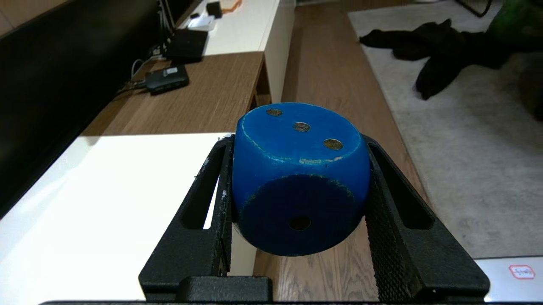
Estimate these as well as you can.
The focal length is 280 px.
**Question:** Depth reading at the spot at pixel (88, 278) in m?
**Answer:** Looks like 0.374 meters.

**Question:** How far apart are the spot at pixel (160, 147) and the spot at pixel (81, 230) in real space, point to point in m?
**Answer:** Roughly 0.187 meters in a straight line.

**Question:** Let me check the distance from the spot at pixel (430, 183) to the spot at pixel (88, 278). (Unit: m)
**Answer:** Estimated: 0.923 meters.

